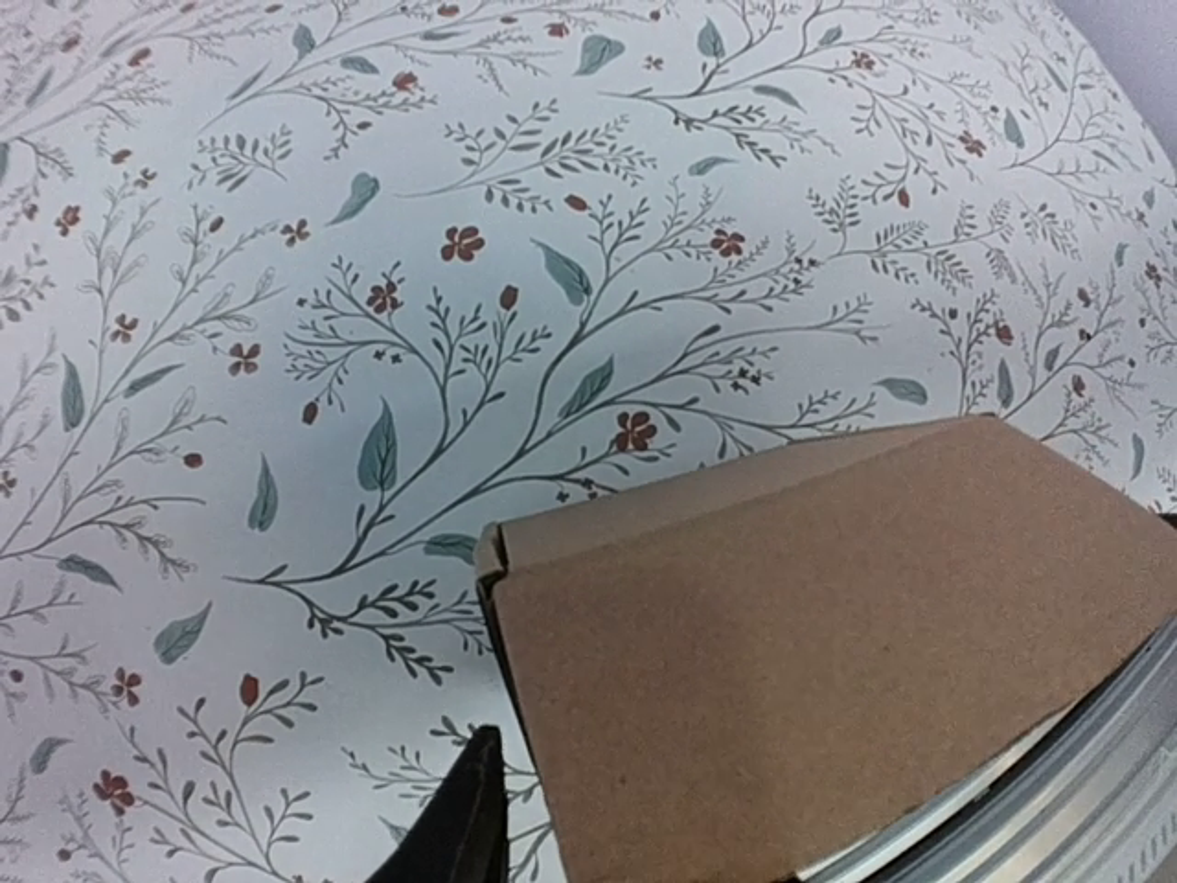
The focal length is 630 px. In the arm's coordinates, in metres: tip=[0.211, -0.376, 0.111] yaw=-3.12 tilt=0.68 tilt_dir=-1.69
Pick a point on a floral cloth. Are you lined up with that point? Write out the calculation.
Floral cloth: at (374, 280)
Where the gripper would land if it went straight down: (585, 756)
Offset right in the picture: about -0.067 m
Offset up in the picture: about 0.136 m
Picture right, in the arm's axes = (cos(yaw), sin(yaw)) = (cos(-3.12), sin(-3.12)) = (-1.000, -0.022)
Picture up, in the arm's axes = (-sin(yaw), cos(yaw)) = (0.022, -1.000)
Move = offset right * picture right + offset up * picture up = -0.067 * (-1.000, -0.022) + 0.136 * (0.022, -1.000) = (0.070, -0.135) m
New position = tip + move = (0.211, -0.376) + (0.070, -0.135) = (0.281, -0.511) m
Length of the move = sqrt(0.070^2 + (-0.135)^2) = 0.152 m
Lined up (within 0.02 m)? 0.152 >= 0.02, so no
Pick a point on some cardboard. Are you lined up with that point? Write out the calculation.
Cardboard: at (762, 652)
Where the gripper would land if it went straight down: (585, 756)
Offset right in the picture: about 0.019 m
Offset up in the picture: about 0.020 m
Picture right, in the arm's axes = (cos(yaw), sin(yaw)) = (cos(-3.12), sin(-3.12)) = (-1.000, -0.022)
Picture up, in the arm's axes = (-sin(yaw), cos(yaw)) = (0.022, -1.000)
Move = offset right * picture right + offset up * picture up = 0.019 * (-1.000, -0.022) + 0.020 * (0.022, -1.000) = (-0.019, -0.020) m
New position = tip + move = (0.211, -0.376) + (-0.019, -0.020) = (0.192, -0.396) m
Length of the move = sqrt((-0.019)^2 + (-0.020)^2) = 0.028 m
Lined up (within 0.02 m)? 0.028 >= 0.02, so no
